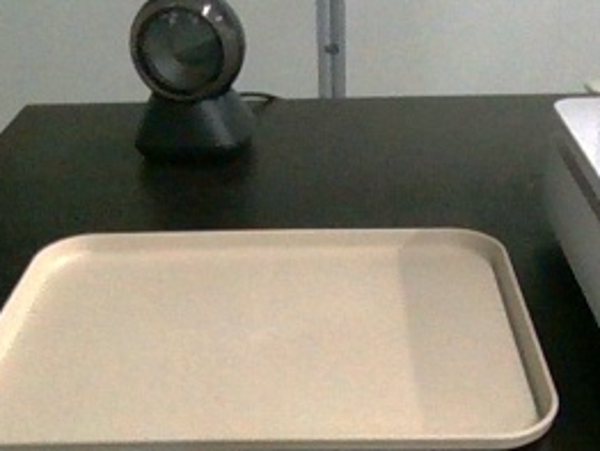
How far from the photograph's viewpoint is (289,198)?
0.701 meters

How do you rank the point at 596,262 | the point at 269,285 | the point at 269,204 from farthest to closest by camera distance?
the point at 269,204, the point at 269,285, the point at 596,262

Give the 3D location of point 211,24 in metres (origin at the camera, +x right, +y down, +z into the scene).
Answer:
(-0.068, -0.157, 0.744)

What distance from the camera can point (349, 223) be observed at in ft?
2.155

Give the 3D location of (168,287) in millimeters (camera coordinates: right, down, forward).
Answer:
(-82, 39, 582)

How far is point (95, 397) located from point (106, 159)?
0.345 meters

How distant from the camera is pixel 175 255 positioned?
621 millimetres

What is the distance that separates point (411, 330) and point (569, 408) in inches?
4.15

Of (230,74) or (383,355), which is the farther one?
(230,74)

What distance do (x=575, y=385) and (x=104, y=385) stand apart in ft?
0.807

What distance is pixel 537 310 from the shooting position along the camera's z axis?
53.3cm

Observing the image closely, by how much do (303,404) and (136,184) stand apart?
32.5 cm

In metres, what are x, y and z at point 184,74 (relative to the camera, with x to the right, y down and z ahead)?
(-0.091, -0.120, 0.759)

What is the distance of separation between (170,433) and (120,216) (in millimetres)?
269

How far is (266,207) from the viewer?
68.9 centimetres

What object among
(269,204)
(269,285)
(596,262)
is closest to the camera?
(596,262)

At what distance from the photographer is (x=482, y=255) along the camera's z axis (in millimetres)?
592

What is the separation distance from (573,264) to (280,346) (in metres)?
0.181

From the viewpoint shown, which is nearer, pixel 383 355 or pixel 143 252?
pixel 383 355

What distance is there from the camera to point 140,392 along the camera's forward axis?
481 mm

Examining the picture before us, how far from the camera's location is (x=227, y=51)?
75.2 centimetres

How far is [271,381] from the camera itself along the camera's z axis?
0.484 meters

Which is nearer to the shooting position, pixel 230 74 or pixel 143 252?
pixel 143 252
